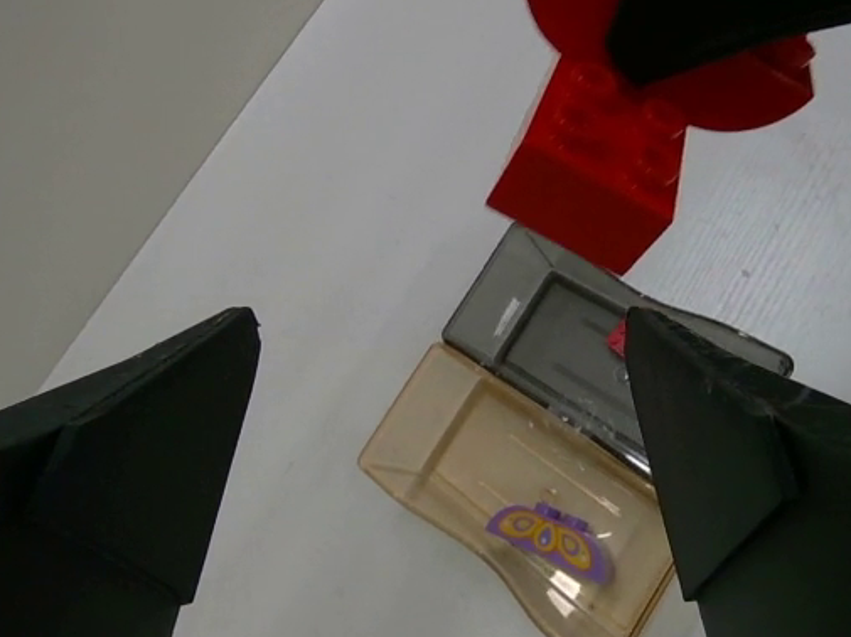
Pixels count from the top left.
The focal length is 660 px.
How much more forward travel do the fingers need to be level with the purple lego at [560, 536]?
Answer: Roughly 1.3 centimetres
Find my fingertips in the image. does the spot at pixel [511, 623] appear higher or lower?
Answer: Lower
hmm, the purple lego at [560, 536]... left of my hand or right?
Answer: Right
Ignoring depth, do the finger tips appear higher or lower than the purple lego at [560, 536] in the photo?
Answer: Higher
